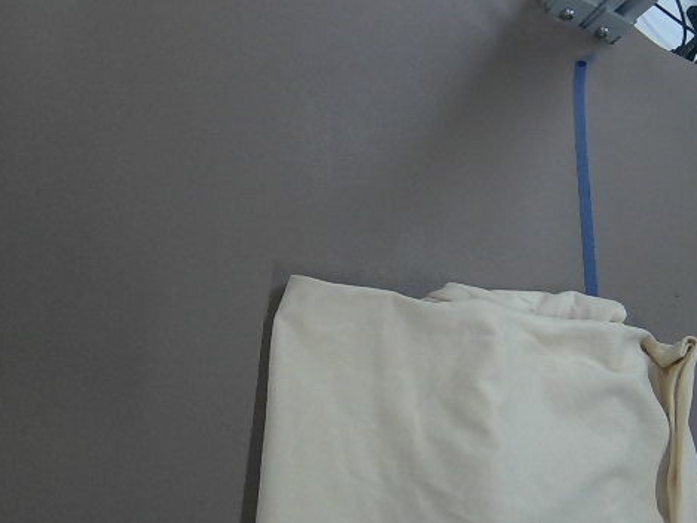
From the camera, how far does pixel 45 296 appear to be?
27.5 centimetres

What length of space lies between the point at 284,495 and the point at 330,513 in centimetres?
2.2

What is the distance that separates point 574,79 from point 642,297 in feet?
0.517

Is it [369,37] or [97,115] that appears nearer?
[97,115]

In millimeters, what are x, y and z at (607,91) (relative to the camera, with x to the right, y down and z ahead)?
(182, -120, 485)

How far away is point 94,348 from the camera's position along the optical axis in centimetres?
27.6

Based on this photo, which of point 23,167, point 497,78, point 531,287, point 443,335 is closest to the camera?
point 23,167

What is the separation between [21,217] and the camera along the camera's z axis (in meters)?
0.283

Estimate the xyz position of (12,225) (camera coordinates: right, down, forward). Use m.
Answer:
(-0.133, -0.014, 0.280)

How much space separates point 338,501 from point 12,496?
0.125 m

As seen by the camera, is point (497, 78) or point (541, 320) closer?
point (541, 320)

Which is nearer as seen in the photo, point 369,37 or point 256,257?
point 256,257

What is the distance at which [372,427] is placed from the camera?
0.314 metres

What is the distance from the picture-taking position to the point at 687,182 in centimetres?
48.9

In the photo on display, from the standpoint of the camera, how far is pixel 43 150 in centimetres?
29.7

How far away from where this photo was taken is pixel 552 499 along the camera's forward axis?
338 mm

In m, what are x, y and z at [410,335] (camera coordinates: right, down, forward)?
(0.031, 0.036, 0.339)

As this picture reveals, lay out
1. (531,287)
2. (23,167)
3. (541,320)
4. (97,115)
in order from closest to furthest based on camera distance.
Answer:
(23,167) → (97,115) → (541,320) → (531,287)

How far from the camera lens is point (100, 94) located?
318 millimetres

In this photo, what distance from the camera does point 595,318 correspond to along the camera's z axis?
38.6cm

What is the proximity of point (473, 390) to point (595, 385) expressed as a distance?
8.0cm

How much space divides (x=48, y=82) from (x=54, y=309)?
104 mm

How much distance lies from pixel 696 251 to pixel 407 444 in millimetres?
273
